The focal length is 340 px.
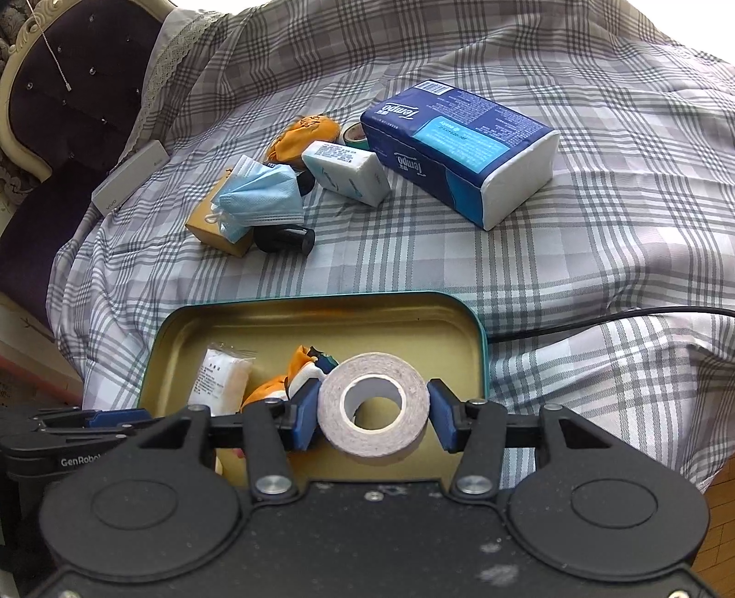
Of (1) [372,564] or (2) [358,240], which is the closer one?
(1) [372,564]

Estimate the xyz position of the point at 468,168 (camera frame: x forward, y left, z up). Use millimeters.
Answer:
(229, -66, 97)

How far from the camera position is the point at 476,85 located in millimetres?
379

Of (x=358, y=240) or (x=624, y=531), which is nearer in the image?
(x=624, y=531)

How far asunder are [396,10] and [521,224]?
1.465ft

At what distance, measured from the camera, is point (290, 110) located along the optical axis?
476 mm

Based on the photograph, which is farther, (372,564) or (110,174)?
(110,174)

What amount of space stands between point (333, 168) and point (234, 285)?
14.9 cm

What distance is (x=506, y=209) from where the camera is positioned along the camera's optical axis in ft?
0.848

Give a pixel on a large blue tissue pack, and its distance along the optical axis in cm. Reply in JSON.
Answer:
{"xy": [460, 152], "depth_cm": 23.6}

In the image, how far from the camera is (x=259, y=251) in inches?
12.95

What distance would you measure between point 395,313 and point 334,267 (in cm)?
7.2

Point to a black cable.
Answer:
(598, 319)

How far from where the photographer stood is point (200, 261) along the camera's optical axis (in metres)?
0.353

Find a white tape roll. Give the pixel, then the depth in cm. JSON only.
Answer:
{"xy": [381, 442], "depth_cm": 11.8}

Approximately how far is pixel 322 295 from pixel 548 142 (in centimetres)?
22.9

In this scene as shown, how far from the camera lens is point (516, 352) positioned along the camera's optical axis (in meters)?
0.236

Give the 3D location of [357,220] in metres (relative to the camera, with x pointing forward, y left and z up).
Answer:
(0.312, 0.018, 0.076)

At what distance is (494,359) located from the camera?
24.1 centimetres

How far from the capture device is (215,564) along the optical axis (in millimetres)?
35
